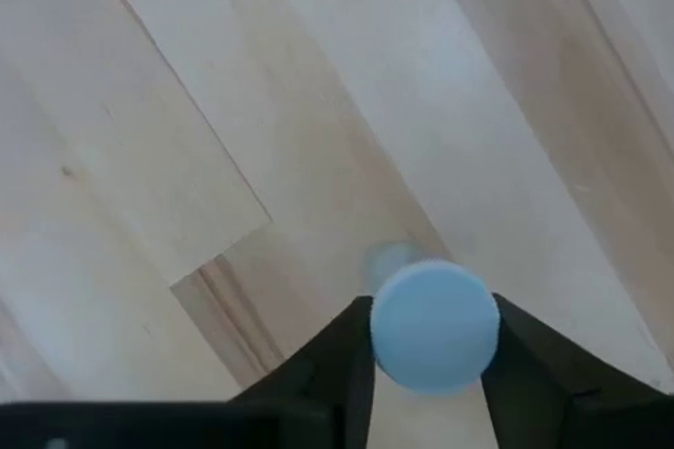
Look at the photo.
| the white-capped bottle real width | 2.6 cm |
